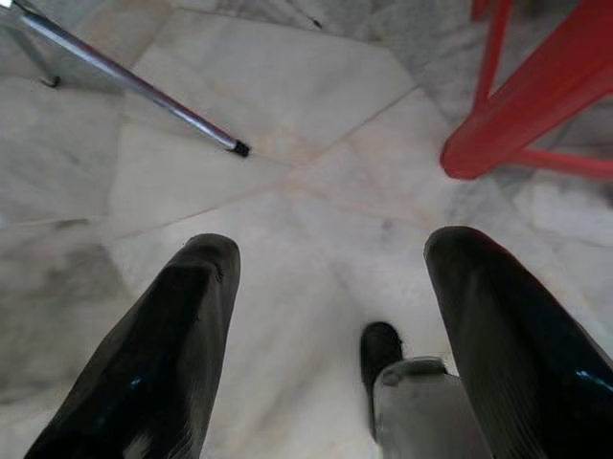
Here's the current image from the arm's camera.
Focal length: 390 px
Which has more distance from the camera: pixel (229, 247) or pixel (132, 231)? Pixel (132, 231)
Point to the marble floor, then give the depth in cm. (287, 124), 70 centimetres
